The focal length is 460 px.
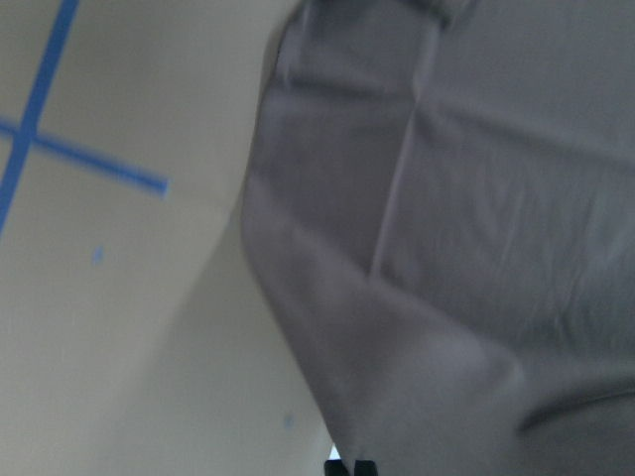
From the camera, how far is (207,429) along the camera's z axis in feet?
1.114

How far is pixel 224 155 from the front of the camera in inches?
12.61

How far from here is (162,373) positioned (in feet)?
1.079

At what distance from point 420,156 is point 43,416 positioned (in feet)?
1.064

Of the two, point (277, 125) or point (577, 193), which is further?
point (577, 193)

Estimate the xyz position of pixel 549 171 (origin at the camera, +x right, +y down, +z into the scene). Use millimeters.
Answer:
(180, -54, 358)

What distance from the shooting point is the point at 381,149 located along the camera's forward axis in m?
0.337

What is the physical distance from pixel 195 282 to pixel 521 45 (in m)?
0.298

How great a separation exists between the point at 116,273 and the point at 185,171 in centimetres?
8.4

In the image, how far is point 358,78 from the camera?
329 millimetres

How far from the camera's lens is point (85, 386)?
32.0 centimetres

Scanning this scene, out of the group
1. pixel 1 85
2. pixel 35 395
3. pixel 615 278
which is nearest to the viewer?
pixel 1 85

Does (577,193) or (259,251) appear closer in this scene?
(259,251)

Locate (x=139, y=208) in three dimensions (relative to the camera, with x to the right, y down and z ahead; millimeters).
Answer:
(-121, -22, 314)

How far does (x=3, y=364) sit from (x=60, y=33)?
22.2 cm

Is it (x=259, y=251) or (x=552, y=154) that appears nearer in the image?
(x=259, y=251)

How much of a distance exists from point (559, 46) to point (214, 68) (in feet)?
0.848

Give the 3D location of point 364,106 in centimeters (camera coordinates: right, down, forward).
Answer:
(3.4, -9.6, 33.2)

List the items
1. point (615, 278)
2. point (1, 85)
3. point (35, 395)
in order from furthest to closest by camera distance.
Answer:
point (615, 278), point (35, 395), point (1, 85)

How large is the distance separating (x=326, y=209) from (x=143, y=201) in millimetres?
127

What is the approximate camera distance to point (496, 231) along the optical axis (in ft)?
1.150

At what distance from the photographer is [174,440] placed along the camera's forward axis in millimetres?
336

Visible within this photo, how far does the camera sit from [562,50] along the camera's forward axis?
1.153 feet
